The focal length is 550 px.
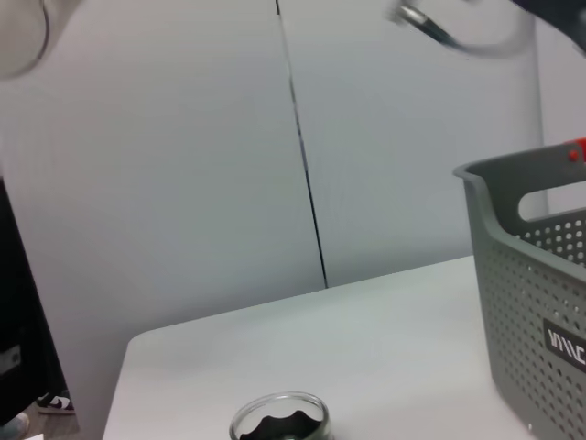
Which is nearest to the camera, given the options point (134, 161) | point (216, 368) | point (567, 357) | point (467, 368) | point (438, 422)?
point (567, 357)

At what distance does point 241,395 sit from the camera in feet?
1.810

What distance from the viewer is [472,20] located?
0.773 m

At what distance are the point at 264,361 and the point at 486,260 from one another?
0.286 meters

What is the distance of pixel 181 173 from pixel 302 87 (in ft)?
0.673

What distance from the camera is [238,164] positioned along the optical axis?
776mm

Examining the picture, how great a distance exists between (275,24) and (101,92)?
24.5 centimetres

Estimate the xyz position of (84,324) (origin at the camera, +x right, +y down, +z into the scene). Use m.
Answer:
(-0.298, 0.142, 0.777)

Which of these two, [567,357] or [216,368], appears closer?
[567,357]

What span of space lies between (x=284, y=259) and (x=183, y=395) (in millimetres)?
291

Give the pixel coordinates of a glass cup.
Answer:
(280,429)

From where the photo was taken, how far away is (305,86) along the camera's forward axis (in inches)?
30.33

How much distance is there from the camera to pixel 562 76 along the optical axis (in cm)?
73.8

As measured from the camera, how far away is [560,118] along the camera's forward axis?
76.0 centimetres

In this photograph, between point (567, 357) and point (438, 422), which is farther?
point (438, 422)

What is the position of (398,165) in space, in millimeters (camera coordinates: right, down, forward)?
(146, -83, 815)

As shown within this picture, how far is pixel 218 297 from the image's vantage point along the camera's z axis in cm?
80.7

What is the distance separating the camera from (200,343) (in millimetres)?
687
